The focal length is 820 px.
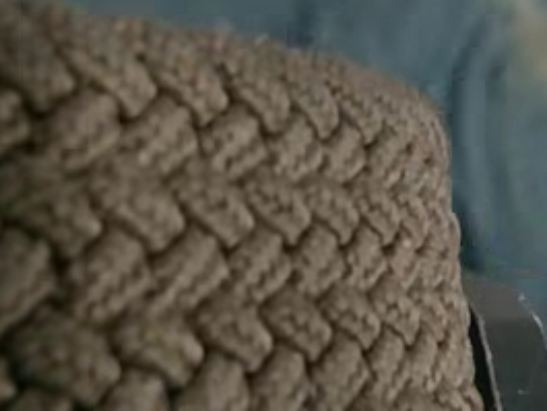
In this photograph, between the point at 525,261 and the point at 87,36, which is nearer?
the point at 87,36

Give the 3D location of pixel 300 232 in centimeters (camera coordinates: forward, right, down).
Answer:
(6.0, 0.2, 0.2)

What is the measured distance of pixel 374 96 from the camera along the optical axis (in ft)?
0.222

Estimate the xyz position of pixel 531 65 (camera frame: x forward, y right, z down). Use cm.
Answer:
(43.3, 13.9, -7.6)

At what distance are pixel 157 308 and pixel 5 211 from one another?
0.038 feet

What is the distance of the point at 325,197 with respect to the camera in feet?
0.202

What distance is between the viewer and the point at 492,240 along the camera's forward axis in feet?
1.036

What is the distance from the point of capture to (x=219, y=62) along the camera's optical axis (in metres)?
0.060

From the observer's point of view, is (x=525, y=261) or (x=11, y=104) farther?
(x=525, y=261)

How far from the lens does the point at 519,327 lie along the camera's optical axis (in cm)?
7.5

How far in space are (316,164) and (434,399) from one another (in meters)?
0.020

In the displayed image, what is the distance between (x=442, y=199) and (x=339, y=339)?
1.8cm

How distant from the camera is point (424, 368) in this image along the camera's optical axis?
0.062 meters

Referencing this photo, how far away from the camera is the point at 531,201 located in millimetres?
357

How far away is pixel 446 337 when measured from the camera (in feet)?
0.214

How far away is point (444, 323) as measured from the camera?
6.6 centimetres

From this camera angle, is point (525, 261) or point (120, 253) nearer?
point (120, 253)

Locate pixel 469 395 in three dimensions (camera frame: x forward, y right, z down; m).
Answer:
(0.065, 0.016, 0.015)

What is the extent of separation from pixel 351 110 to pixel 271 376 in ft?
0.073
